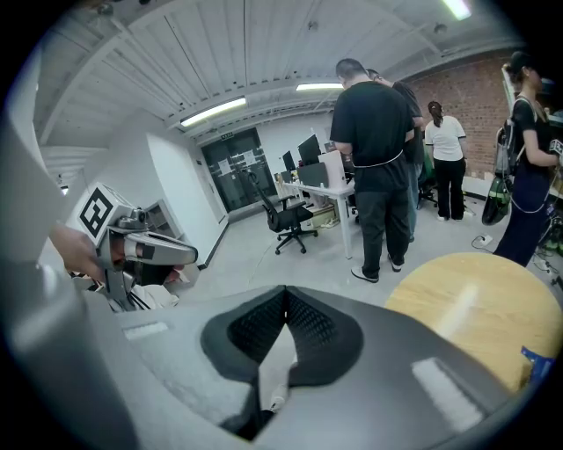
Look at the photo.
Measured from the camera, the closer of point [243, 215] and point [281, 226] is point [281, 226].
Point [196, 165] sits 2.95 meters from the camera.
In camera coordinates, point [259, 328] has a depth of 0.07 meters.
Looking through the camera, point [230, 291] is about 1.39 meters away.
Measured from the camera, point [291, 191] is 2.97 meters away.
The image puts point [251, 327] at a depth of 0.06 meters.
Point [281, 226] lies at a distance from point [196, 165] of about 3.02 meters.
